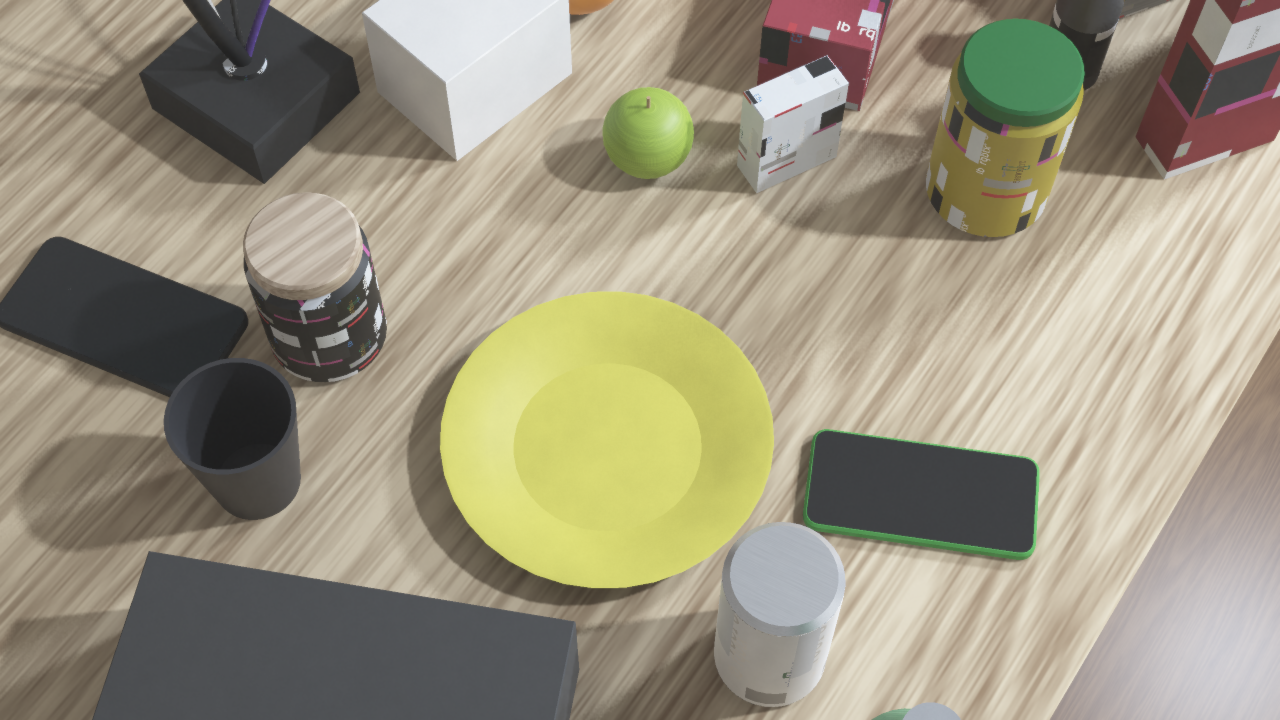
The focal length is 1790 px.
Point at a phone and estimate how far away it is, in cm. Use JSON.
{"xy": [119, 316], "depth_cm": 116.7}
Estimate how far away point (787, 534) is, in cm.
96.7
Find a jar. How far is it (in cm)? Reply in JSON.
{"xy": [1004, 127], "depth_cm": 110.6}
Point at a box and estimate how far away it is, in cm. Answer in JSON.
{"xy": [791, 123], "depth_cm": 117.5}
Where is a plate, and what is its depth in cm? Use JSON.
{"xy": [607, 439], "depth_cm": 112.8}
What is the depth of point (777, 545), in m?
0.964
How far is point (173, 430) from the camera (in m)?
1.045
